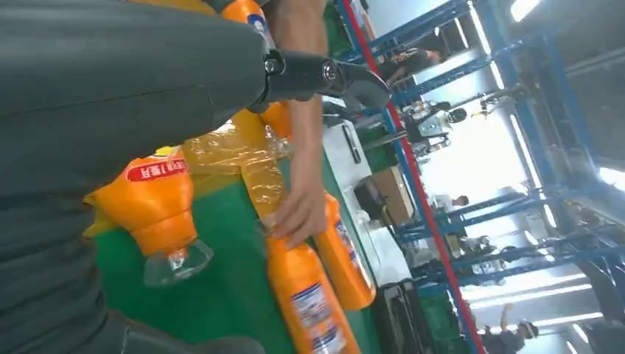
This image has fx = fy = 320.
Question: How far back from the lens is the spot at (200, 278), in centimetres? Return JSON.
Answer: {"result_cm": 34.8}

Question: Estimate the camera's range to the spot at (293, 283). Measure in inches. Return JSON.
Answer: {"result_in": 16.3}

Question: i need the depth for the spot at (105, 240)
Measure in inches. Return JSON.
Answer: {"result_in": 10.8}

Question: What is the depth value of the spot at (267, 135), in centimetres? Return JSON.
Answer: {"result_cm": 58.5}

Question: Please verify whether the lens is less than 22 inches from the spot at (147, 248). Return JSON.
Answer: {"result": true}

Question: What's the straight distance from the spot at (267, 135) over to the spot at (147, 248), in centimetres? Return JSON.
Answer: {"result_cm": 34.6}

